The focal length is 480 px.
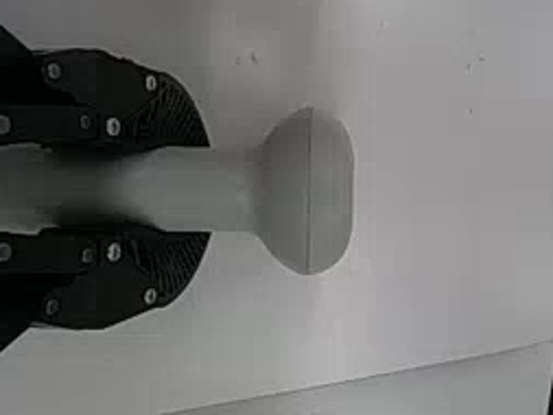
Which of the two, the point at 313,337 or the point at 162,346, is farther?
the point at 313,337

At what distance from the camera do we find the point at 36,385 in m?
0.217

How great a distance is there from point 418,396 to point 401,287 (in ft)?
0.412

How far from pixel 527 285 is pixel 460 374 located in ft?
0.325

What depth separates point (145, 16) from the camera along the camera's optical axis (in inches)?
8.31

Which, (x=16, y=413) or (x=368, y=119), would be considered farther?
(x=368, y=119)

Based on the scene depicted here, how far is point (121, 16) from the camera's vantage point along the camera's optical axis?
0.207 metres

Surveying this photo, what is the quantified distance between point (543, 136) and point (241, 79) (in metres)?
0.263

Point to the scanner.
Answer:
(318,191)

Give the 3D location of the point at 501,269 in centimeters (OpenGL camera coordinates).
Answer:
(17.7, -5.0, -35.2)

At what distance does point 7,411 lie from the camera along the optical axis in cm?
21.5

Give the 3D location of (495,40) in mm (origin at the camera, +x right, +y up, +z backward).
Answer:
(155, 120, -313)

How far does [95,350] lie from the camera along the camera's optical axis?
0.225m

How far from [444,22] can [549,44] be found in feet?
0.404

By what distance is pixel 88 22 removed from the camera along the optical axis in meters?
0.203

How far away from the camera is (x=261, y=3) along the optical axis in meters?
0.233

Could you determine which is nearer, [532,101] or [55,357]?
[55,357]

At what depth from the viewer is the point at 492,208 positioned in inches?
13.30
